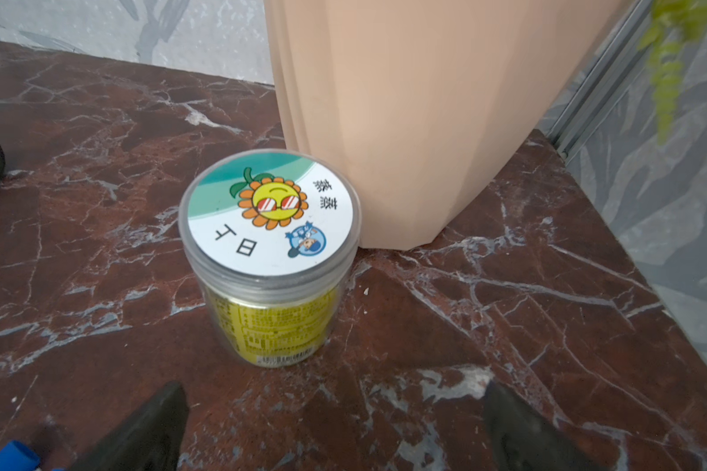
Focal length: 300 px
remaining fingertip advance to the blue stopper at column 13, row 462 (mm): 8
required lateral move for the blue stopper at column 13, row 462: left
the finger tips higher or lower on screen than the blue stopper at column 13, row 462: higher
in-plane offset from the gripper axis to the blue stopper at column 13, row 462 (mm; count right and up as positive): -137, -55
